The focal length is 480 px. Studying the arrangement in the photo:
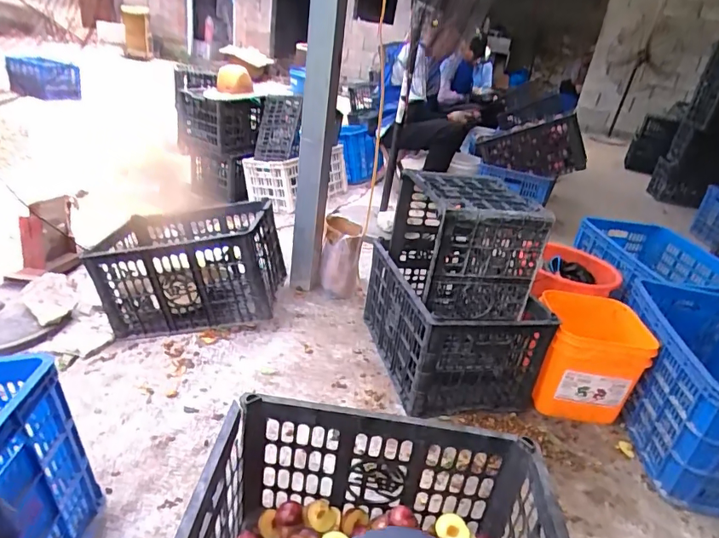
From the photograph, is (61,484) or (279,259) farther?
(279,259)

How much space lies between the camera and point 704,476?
39.02 inches

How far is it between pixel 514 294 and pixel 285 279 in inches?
29.87

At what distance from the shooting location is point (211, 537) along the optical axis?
2.211 ft

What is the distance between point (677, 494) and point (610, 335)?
1.180ft

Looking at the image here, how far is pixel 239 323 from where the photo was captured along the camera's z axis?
4.623 ft

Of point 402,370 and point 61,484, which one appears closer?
point 61,484

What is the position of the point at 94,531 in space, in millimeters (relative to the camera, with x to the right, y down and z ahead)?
(-453, 449, 813)

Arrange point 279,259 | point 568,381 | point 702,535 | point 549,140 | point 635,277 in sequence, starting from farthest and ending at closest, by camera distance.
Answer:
1. point 549,140
2. point 279,259
3. point 635,277
4. point 568,381
5. point 702,535

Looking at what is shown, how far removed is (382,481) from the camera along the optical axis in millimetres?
823

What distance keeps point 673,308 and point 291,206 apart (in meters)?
1.705

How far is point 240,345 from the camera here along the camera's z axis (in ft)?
4.443

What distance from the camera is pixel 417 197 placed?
133.5 centimetres

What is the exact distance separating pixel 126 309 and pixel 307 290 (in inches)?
22.46

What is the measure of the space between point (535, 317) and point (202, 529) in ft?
2.756

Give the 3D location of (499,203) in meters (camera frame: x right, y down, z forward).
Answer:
(0.350, -0.165, 1.191)

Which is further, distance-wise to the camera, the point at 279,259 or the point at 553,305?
the point at 279,259

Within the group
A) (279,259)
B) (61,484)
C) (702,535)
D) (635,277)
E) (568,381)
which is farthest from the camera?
(279,259)

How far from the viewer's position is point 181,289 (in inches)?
53.83

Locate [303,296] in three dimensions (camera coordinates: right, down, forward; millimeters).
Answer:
(-190, 94, 1625)

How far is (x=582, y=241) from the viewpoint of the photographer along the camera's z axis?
1.778 metres

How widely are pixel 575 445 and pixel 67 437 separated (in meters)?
1.084

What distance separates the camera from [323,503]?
841 mm
